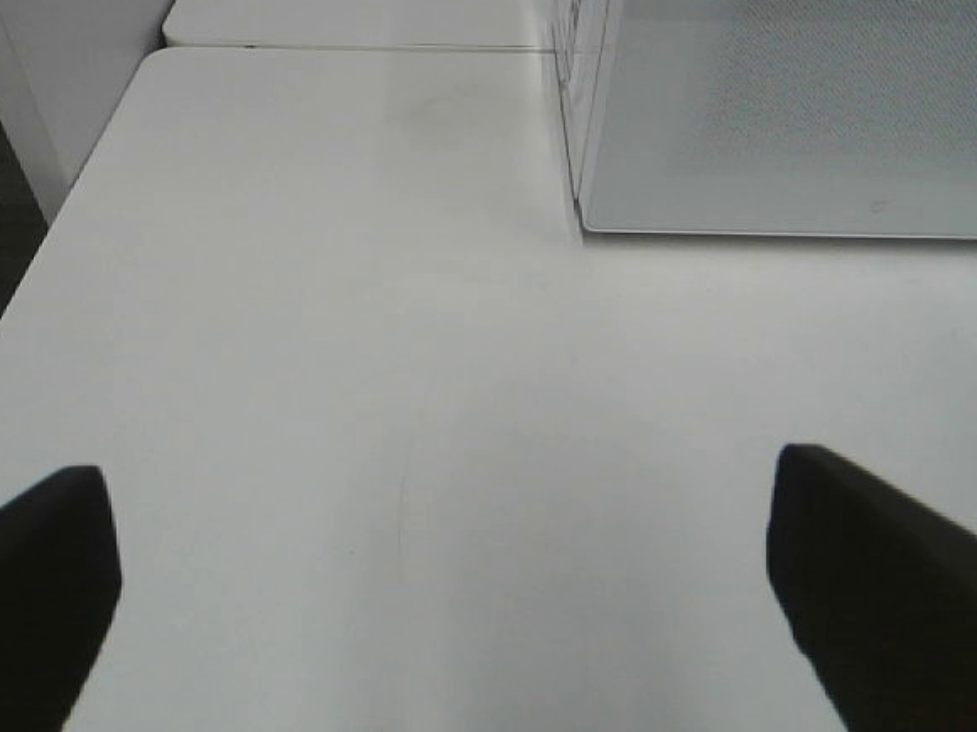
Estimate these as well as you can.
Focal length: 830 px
For alignment with the microwave at pixel (768, 78), how much vertical motion in the tool frame does the gripper need? In inches, please.
0.8 in up
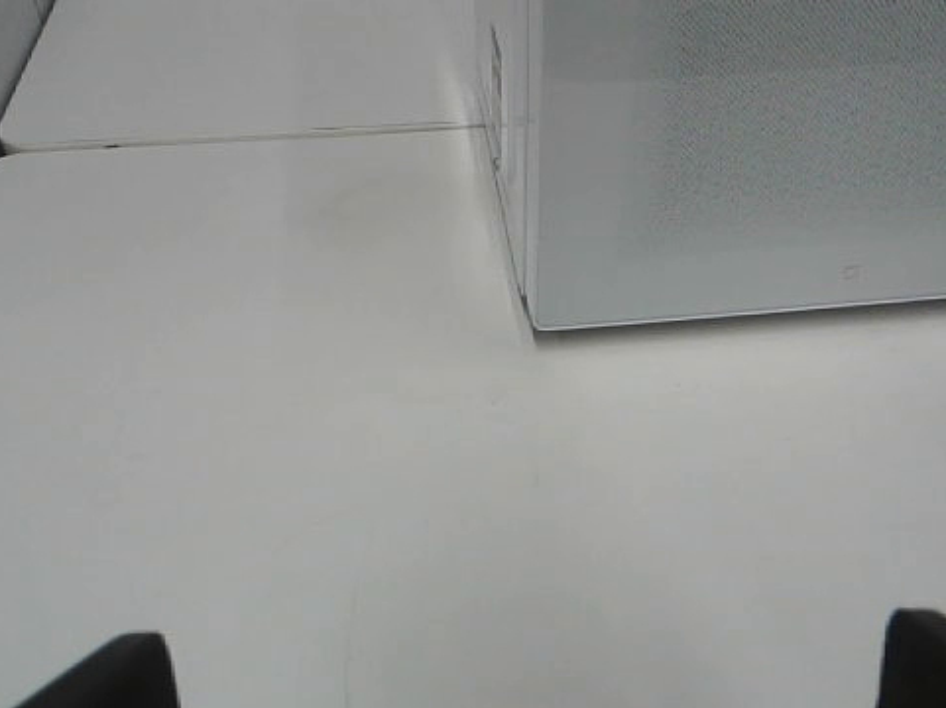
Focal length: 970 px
For alignment with the microwave at pixel (709, 158), how much vertical motion in the tool frame does the gripper need? In inches, please.
1.1 in up
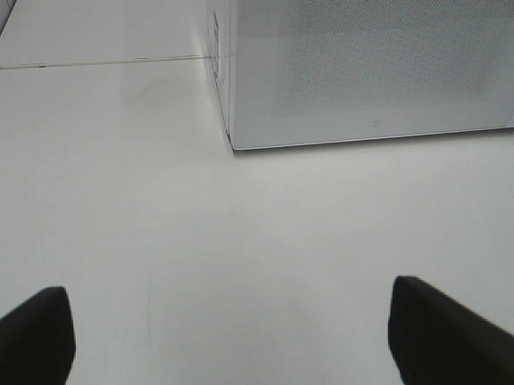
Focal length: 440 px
For alignment with the microwave at pixel (310, 71), how much vertical motion in the tool frame does the gripper need? In inches, please.
1.1 in up
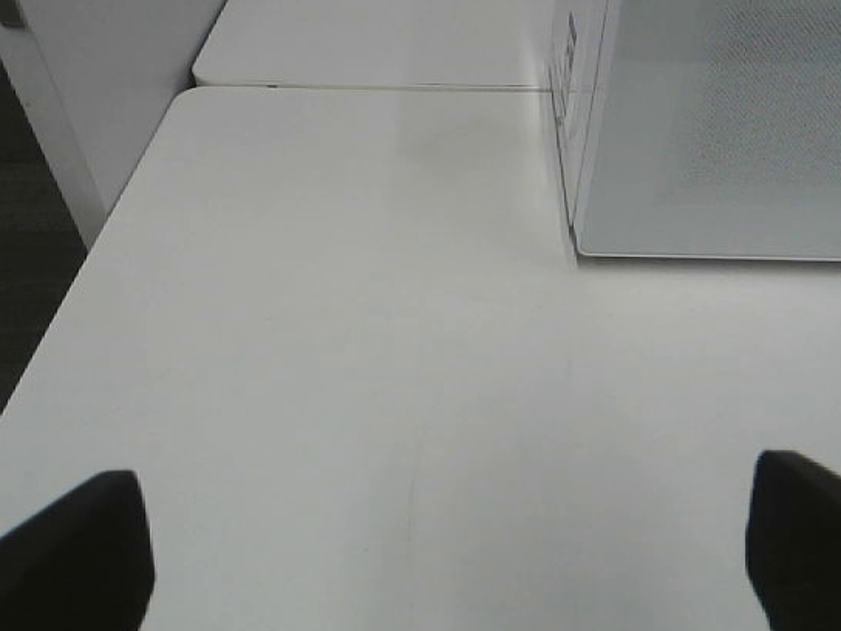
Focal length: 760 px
For alignment with the microwave at pixel (747, 115), how much vertical motion in the tool frame does the gripper need? In inches, please.
0.8 in up
